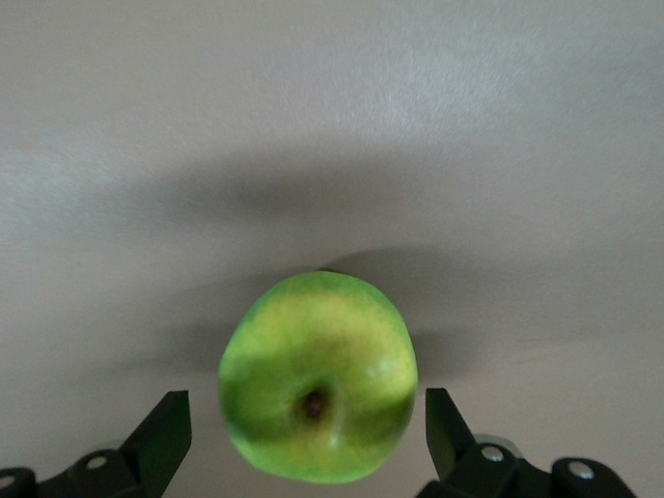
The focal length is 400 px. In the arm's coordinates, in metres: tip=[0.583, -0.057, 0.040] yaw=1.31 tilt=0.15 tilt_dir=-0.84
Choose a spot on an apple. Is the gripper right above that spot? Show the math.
Apple: pixel (317, 391)
Spot straight below the gripper: (308, 396)
Offset right in the picture ≈ 0.006 m
Offset up in the picture ≈ 0.016 m
Picture right, in the arm's axes = (cos(yaw), sin(yaw)) = (cos(1.31), sin(1.31)) = (0.258, 0.966)
Picture up, in the arm's axes = (-sin(yaw), cos(yaw)) = (-0.966, 0.258)
Move = offset right × picture right + offset up × picture up = 0.006 × (0.258, 0.966) + 0.016 × (-0.966, 0.258) = (-0.014, 0.010) m
Target = tip + move = (0.583, -0.057) + (-0.014, 0.010) = (0.569, -0.047) m
Distance to move = √((-0.014)² + 0.010²) = 0.017 m
Lined up (within 0.02 m)? 0.017 < 0.02, so yes
